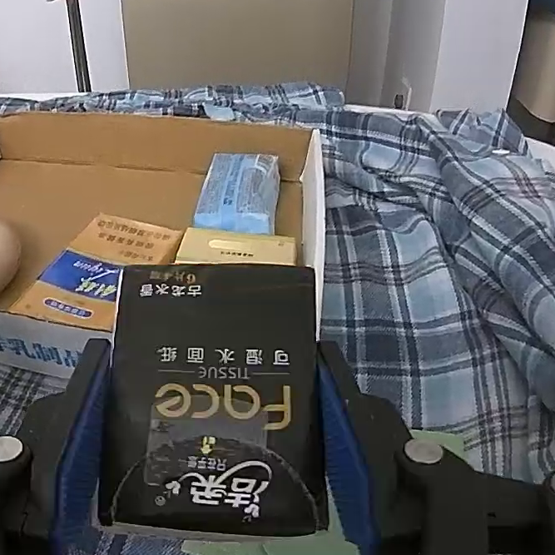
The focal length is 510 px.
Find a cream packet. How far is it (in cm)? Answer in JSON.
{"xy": [237, 245], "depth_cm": 24.5}
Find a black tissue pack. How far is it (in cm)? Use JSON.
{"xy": [215, 398], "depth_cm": 10.1}
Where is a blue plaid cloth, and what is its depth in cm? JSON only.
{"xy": [442, 281], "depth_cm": 24.2}
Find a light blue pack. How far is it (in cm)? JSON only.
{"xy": [239, 185], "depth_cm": 28.1}
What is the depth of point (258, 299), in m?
0.115
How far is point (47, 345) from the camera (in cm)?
19.2
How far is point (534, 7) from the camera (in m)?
1.067
